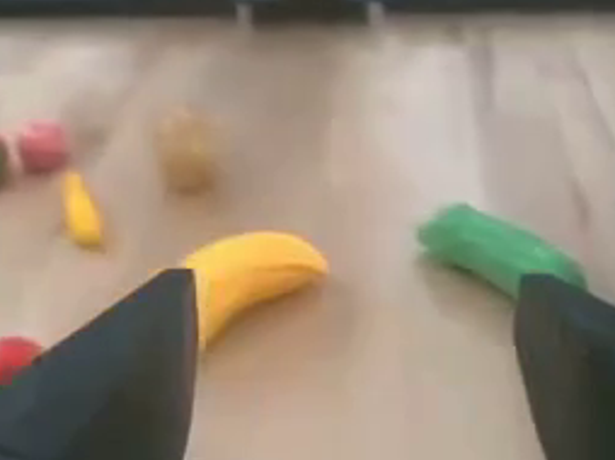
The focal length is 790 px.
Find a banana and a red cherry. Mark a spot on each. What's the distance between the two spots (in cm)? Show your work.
Banana: pixel (253, 265), depth ≈ 36.6 cm
Red cherry: pixel (6, 349), depth ≈ 34.0 cm
Gap in the image plane ≈ 11.2 cm
Depth gap = 36.6 − 34.0 = 2.6 cm
Total distance = √(gap in the image plane² + depth gap²) = √(11.2² + 2.6²) = 11.5 cm
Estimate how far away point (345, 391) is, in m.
0.341
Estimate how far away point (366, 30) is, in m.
0.635
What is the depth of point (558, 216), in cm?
42.8
